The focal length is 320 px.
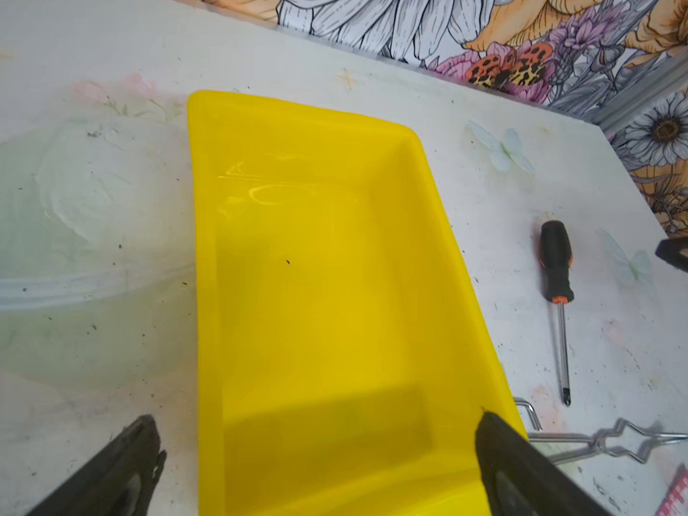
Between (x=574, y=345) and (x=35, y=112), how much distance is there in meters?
0.537

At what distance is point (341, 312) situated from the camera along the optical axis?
0.262m

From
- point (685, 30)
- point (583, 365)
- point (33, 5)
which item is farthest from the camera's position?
point (685, 30)

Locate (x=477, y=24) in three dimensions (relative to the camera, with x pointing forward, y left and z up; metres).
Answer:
(0.478, -0.191, 0.316)

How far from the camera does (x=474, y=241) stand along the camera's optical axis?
37.6 cm

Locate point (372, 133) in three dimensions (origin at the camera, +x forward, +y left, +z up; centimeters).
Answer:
(26.3, -2.2, 9.5)

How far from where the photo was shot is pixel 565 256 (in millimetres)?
388

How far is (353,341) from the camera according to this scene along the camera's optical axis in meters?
0.256

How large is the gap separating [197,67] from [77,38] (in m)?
0.098

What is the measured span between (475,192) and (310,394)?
1.023ft

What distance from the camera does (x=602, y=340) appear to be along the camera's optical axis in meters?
0.398

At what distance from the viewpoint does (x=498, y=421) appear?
0.092 m

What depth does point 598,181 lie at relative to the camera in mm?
571

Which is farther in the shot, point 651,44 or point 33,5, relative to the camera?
point 651,44

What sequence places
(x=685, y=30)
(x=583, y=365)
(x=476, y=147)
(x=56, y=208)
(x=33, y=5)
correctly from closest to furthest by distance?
(x=56, y=208)
(x=33, y=5)
(x=583, y=365)
(x=476, y=147)
(x=685, y=30)

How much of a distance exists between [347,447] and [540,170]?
0.471 m

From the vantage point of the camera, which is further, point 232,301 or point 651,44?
point 651,44

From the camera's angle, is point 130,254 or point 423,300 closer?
point 130,254

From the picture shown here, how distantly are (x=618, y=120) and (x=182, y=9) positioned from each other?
821 millimetres

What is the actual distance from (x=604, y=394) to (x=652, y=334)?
0.156m

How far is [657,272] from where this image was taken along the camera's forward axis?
1.723 ft

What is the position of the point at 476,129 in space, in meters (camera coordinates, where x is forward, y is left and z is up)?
(0.478, -0.189, 0.174)

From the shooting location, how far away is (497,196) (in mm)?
431
